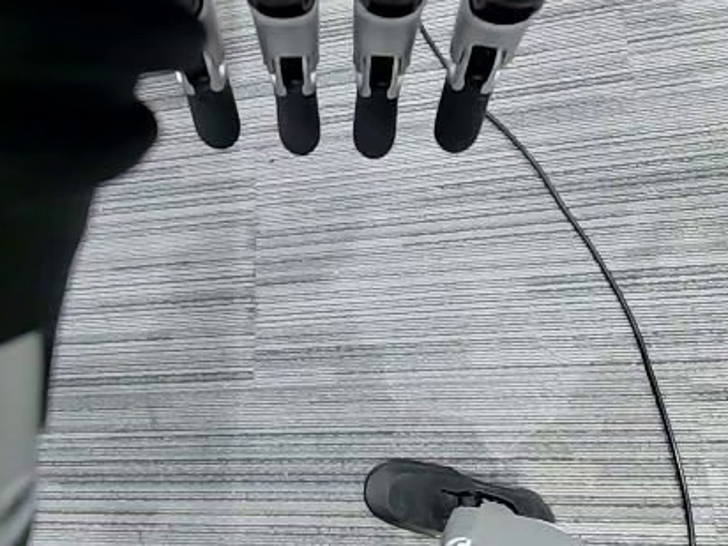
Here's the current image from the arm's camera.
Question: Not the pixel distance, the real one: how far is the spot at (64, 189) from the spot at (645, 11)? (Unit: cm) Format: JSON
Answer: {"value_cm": 74.0}

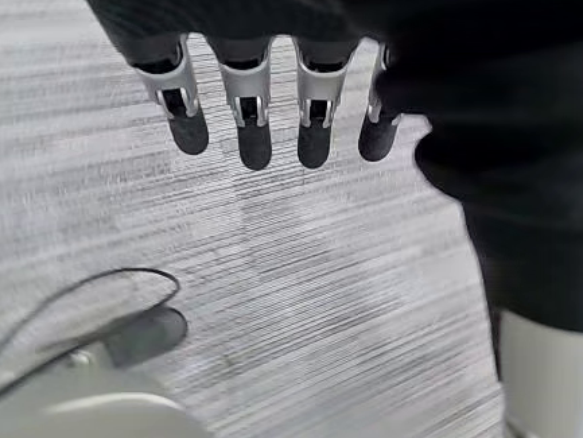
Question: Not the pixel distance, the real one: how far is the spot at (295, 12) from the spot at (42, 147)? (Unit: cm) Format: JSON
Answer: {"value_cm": 56.5}

